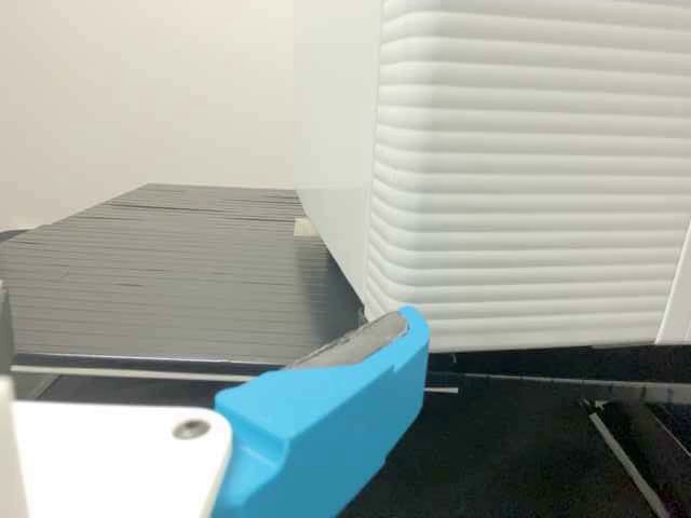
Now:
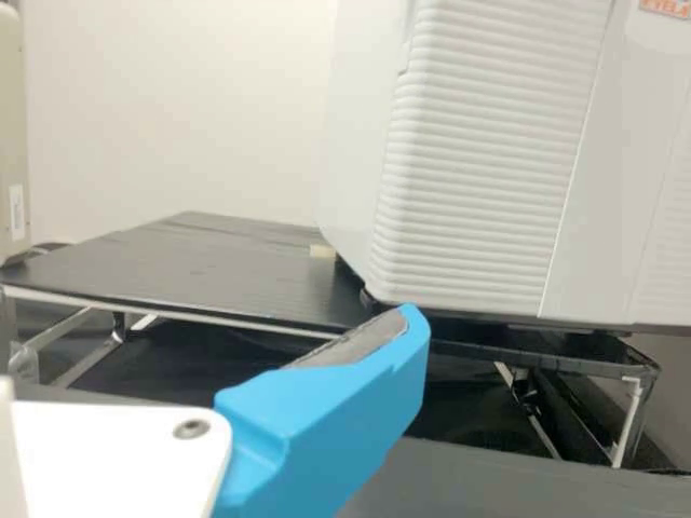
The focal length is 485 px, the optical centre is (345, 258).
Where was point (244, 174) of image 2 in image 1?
[212, 133]
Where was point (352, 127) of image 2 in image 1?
[325, 56]
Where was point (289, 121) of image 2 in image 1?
[258, 63]
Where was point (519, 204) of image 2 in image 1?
[631, 162]
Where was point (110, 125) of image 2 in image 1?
[45, 90]
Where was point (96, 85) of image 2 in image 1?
[21, 43]
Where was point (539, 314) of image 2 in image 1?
[658, 339]
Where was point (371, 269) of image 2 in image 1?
[372, 290]
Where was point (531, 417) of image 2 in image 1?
[588, 413]
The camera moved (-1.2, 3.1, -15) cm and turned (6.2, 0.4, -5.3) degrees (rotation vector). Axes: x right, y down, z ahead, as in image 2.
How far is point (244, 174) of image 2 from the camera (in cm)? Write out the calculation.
In image 1: (212, 133)
Lens distortion: small
With the camera's turn undone = (212, 133) rotated by (-6.2, -0.4, 5.3) degrees = (221, 176)
Shift in x = 221 − 244 = -23 px
Pixels from centre = 221 − 345 = -124 px
Depth = (focal length × move right − pixels from centre × move ahead) ÷ shift = (485 × (-1.2) − (-124) × (-15)) ÷ (-23) = (-582 − 1860) ÷ (-23) = -2442 ÷ (-23) = 106.2 cm
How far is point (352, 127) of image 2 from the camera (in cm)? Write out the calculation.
In image 1: (325, 56)
Lens distortion: small
With the camera's turn undone = (325, 56) rotated by (-6.2, -0.4, 5.3) degrees = (338, 114)
Shift in x = 338 − 352 = -14 px
Pixels from centre = 338 − 345 = -7 px
Depth = (focal length × move right − pixels from centre × move ahead) ÷ shift = (485 × (-1.2) − (-7) × (-15)) ÷ (-14) = (-582 − 105) ÷ (-14) = -687 ÷ (-14) = 49.1 cm
